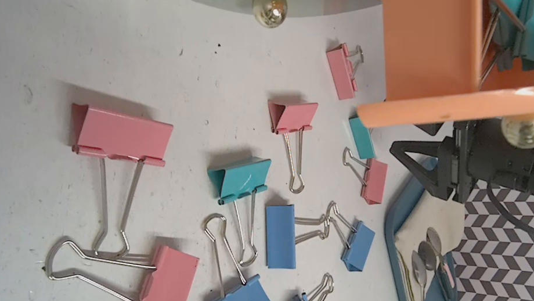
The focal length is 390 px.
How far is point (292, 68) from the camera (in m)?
0.38
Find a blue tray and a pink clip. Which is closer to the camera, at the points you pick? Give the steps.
Blue tray: pixel (440, 299), depth ≈ 73.0 cm
Pink clip: pixel (119, 137), depth ≈ 22.6 cm
Comparison: 22.6 < 73.0
Closer: pink clip
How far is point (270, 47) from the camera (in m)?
0.36
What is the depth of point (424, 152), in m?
0.42
